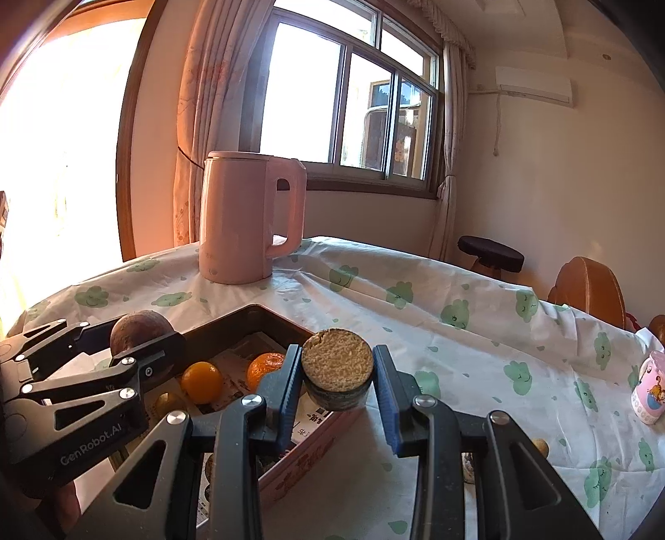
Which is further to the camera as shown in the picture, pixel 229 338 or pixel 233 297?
pixel 233 297

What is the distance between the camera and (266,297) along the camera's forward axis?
36.6cm

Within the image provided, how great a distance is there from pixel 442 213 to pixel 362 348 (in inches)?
90.93

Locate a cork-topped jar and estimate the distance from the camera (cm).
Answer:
(336, 374), 10.3 cm

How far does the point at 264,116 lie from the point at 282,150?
21.9cm

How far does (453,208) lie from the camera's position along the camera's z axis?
2.084 metres

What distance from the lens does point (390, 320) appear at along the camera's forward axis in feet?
1.101

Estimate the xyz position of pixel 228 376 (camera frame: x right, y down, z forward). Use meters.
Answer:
(-0.102, 0.087, 0.219)

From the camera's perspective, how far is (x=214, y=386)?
0.597 feet

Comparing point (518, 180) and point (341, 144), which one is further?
point (518, 180)

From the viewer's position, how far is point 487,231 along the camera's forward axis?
208.5 centimetres

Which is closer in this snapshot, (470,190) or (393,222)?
(393,222)

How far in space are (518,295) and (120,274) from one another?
65.6cm

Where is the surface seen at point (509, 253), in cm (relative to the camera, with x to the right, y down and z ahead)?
(137.9, -26.0, 167.2)

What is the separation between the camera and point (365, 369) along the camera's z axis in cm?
10.4

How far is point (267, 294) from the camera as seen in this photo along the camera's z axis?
1.233 ft

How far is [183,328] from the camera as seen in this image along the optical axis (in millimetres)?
272

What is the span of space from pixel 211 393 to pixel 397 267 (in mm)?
328
